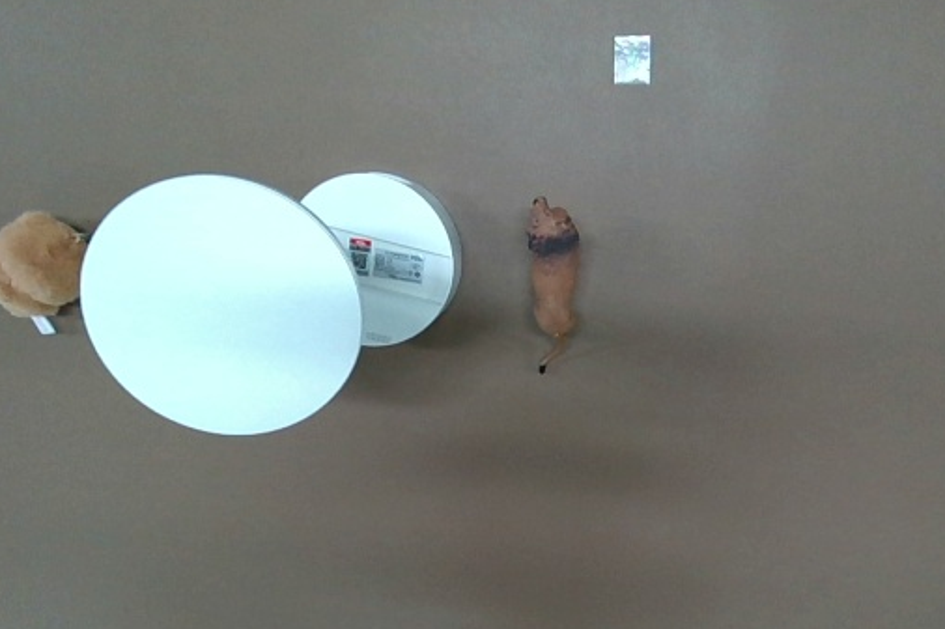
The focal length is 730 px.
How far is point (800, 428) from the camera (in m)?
0.554
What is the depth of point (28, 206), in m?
0.521
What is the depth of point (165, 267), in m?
0.306
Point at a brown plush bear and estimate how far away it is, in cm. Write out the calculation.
Pixel: (30, 267)
Edge pixels: (24, 316), (34, 212)
Size in pixels = √((34 - 24)² + (316 - 212)²) = 104 px
Real size ≈ 7.6 cm
Depth = focal length × real size / size in pixels = 730 × 7.6 / 104 = 53.3 cm
